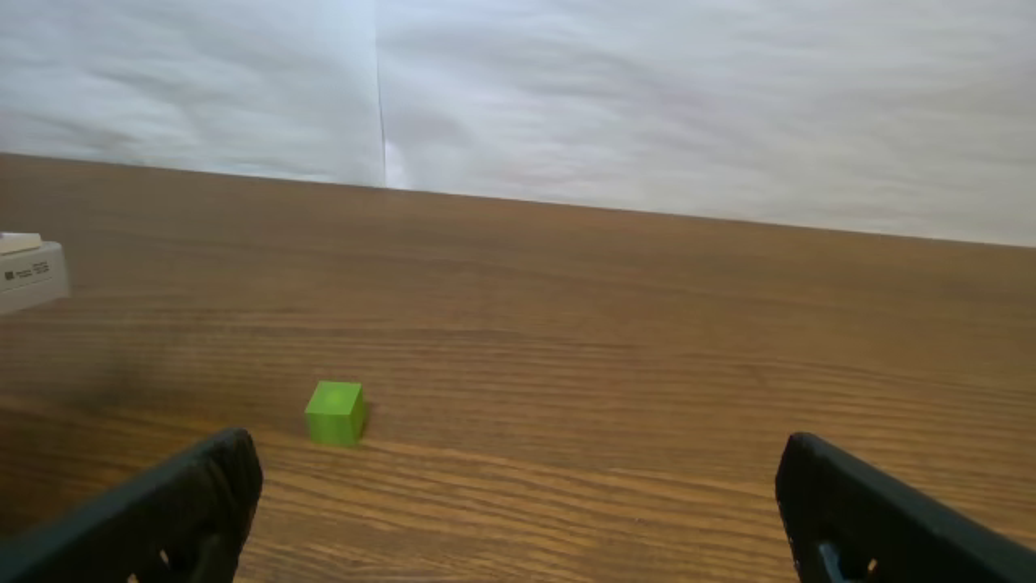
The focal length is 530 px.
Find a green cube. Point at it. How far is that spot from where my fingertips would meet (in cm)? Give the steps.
Where the fingertips would meet: pixel (517, 460), depth ≈ 9.9 cm
Green cube: pixel (335, 412), depth ≈ 30.7 cm
Forward = object depth − fingertip depth = 30.7 − 9.9 = 20.8 cm
Right of the fingertips ≈ -10.4 cm
Down from the fingertips ≈ 3.6 cm
Distance = √(forward² + right² + down²) = √(20.8² + (-10.4)² + 3.6²) = 23.5 cm
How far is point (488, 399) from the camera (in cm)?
35.4
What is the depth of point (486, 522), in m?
0.28
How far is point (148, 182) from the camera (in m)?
0.64
